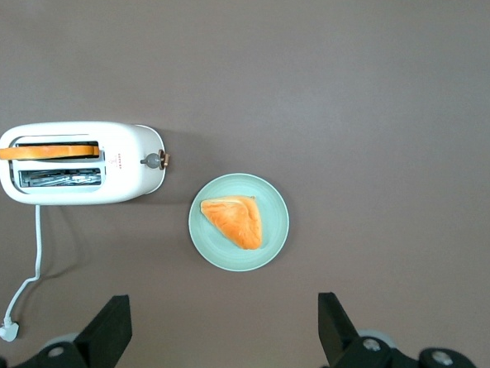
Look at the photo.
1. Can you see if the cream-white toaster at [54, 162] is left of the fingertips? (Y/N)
Y
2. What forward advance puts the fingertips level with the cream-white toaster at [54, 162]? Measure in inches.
13.1
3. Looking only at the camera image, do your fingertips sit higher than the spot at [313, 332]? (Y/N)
Y
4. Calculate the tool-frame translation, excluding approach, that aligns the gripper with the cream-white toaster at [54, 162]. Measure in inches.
11.3 to the left, 1.6 up
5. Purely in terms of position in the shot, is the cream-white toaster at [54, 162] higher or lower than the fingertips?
higher
